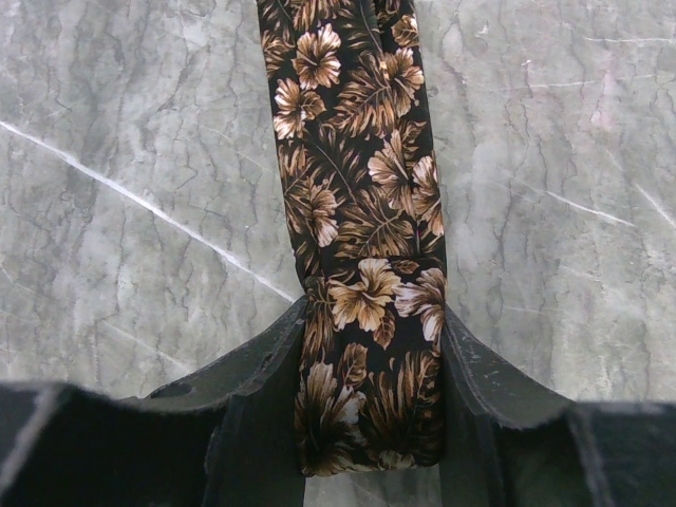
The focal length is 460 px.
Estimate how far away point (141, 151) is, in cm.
17.5
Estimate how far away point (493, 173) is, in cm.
16.4
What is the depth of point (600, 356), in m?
0.15
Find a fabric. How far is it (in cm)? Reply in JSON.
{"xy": [341, 50], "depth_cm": 16.9}
